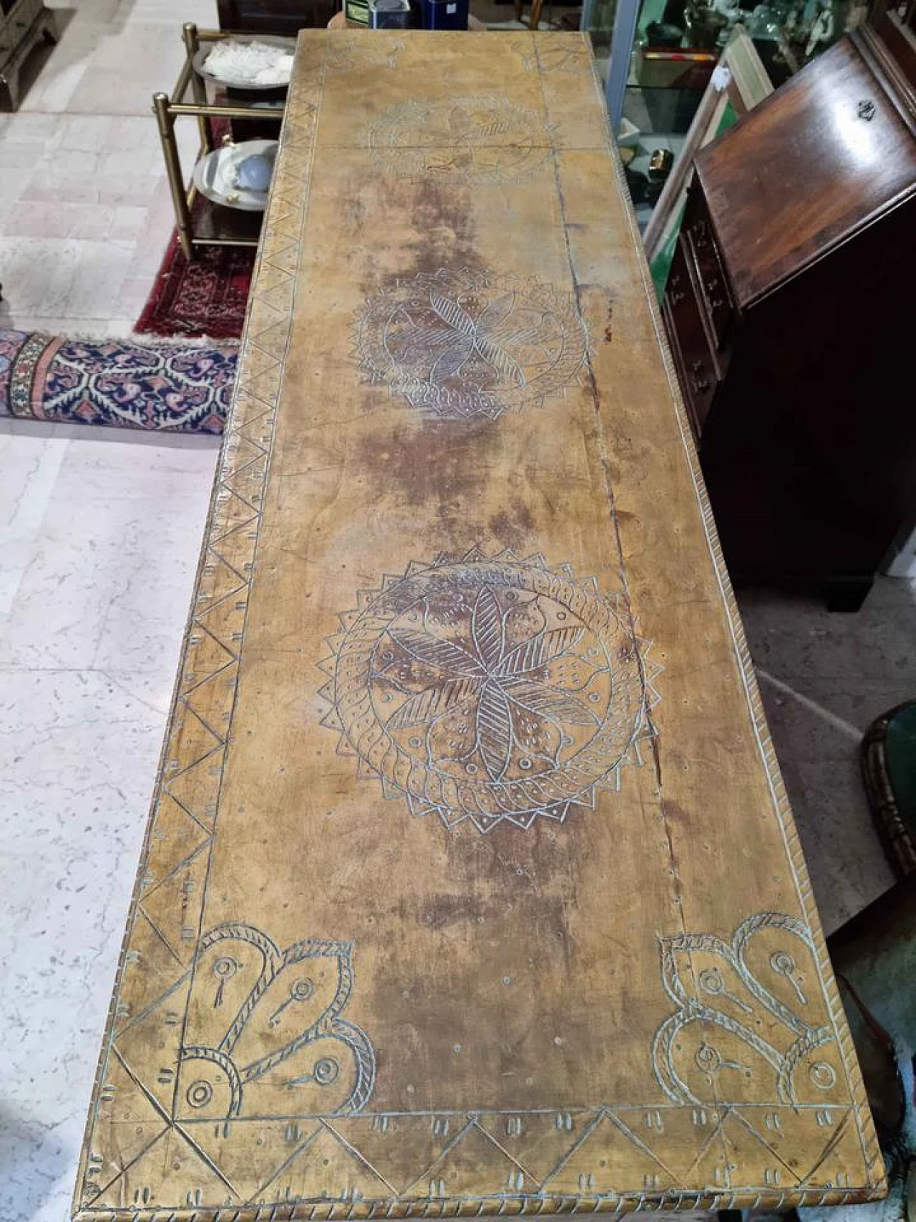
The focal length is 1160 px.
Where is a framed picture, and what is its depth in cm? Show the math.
Pixel: (703, 129)
Edge pixels: (660, 300), (750, 38)
Apparent span = √((750 − 660)² + (300 − 38)²) = 277 px
True span ≈ 50.6 cm
Distance from the camera = focal length × true span / apparent span = 1160 × 50.6 / 277 = 211.9 cm
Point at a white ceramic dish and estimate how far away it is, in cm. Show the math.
Pixel: (242, 79)
Edge pixels: (195, 70), (293, 53)
Apparent span = √((293 − 195)² + (70 − 53)²) = 99 px
True span ≈ 21.4 cm
Distance from the camera = focal length × true span / apparent span = 1160 × 21.4 / 99 = 250.7 cm
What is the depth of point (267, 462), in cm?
142.5
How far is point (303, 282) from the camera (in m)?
1.61
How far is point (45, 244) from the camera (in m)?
2.48
